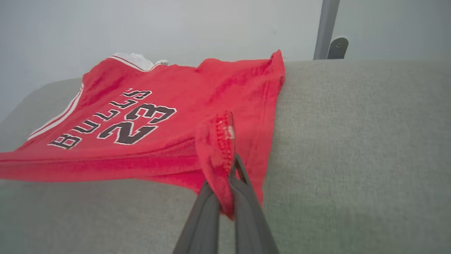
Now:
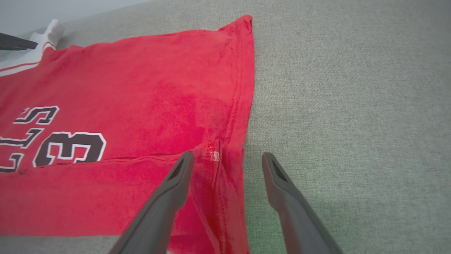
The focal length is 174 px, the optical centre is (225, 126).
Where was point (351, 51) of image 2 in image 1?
[407, 175]
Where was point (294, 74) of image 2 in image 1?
[340, 196]
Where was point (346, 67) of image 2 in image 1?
[400, 197]
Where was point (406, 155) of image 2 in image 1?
out of view
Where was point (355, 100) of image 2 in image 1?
[407, 244]
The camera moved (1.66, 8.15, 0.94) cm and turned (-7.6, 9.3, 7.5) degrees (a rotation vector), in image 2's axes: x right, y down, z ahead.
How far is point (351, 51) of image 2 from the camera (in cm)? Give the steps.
Match in image 1: (407, 175)
Lens distortion: too large to triangulate
Estimated depth: about 17.7 cm
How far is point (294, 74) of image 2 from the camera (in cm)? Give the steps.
Match in image 1: (340, 196)
Lens distortion: small
Without the rotation = (340, 196) rotated by (7.6, -9.3, -7.5) degrees = (305, 154)
Shift in y = 154 - 74 = 80 px
Pixels from centre = 154 - 126 = 28 px
Depth = (focal length * move down - pixels from centre * move ahead) / shift = (174 * 8.15 - 28 * 0.94) / 80 = (1418.1 - 26.32) / 80 = 1391.78 / 80 = 17.4 cm
